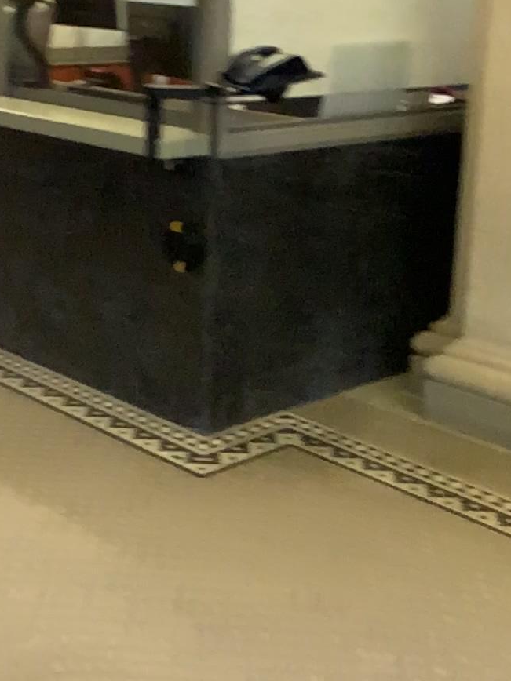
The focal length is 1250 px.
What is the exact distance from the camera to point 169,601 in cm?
305

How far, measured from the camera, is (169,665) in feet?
9.12

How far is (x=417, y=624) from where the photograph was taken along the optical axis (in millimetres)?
2993

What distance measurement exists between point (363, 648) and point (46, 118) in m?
2.07

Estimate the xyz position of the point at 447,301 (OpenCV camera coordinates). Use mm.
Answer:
(723, -150, 4753)

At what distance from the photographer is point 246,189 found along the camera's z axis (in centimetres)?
399

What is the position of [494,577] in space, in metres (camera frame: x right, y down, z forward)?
(0.60, 0.60, 3.23)

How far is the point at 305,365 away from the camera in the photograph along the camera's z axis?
438 centimetres

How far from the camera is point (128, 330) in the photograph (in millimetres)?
4263

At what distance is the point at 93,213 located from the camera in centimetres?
428

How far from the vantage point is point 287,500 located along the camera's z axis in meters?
3.65

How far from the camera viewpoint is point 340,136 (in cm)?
421

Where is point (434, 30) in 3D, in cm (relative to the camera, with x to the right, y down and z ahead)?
(66, -114, 454)
